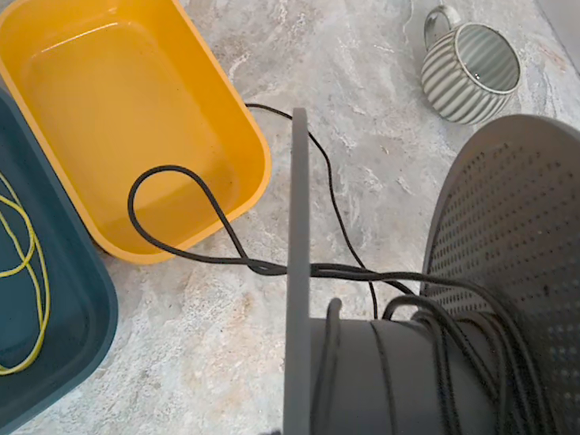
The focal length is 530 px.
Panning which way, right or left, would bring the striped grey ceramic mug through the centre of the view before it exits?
right
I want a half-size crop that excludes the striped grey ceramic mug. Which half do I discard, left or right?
right
